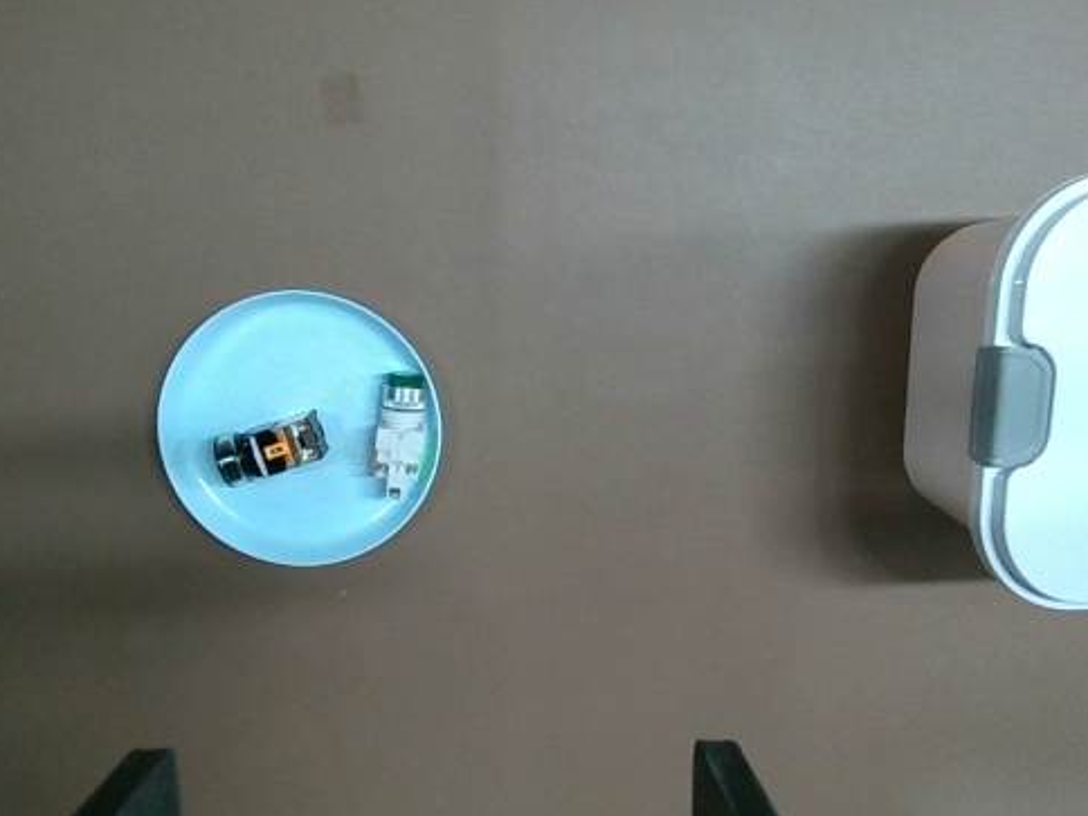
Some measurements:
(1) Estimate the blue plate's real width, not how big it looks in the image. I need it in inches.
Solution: 7.4
